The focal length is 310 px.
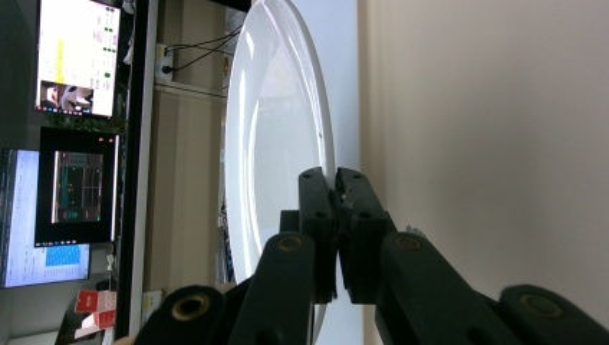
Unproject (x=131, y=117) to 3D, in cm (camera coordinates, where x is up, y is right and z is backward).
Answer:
(19.4, -60.5, -108.2)

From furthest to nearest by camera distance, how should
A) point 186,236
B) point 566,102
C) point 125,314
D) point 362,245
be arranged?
point 186,236 → point 125,314 → point 566,102 → point 362,245

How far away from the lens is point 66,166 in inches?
62.07

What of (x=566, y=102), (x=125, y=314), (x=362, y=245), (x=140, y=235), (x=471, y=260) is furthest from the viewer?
(x=140, y=235)

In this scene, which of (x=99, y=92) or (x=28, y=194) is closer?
(x=99, y=92)

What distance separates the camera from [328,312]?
1.054ft

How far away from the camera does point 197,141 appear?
1570 millimetres

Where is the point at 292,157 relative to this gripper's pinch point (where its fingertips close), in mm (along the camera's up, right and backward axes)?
(17, -17, -76)

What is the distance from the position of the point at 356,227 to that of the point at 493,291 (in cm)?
16.3

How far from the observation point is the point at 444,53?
0.748 ft

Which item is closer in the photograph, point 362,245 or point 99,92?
point 362,245

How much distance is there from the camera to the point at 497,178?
0.192m

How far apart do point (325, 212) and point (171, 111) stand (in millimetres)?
1588

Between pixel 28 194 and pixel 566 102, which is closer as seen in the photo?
pixel 566 102

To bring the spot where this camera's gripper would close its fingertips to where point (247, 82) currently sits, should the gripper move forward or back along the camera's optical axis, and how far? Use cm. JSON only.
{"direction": "forward", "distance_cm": 10.2}

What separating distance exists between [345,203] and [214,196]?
1.593 meters

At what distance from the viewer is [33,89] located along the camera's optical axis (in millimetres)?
1507

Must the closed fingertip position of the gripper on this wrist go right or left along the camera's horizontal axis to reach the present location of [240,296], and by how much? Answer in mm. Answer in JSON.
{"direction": "left", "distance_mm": 23}

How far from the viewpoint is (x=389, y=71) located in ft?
0.884

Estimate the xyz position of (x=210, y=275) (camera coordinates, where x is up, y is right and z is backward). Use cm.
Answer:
(-50.9, -47.0, -154.8)

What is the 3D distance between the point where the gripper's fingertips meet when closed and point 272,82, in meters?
0.105

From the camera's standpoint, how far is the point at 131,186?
107.0 cm

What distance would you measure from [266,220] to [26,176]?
13.605ft

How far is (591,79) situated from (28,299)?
4697mm

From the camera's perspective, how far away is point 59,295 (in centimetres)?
349.3

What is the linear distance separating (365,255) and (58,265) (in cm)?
444.2

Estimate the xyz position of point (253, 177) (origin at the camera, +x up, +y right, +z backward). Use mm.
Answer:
(-3, -38, -233)
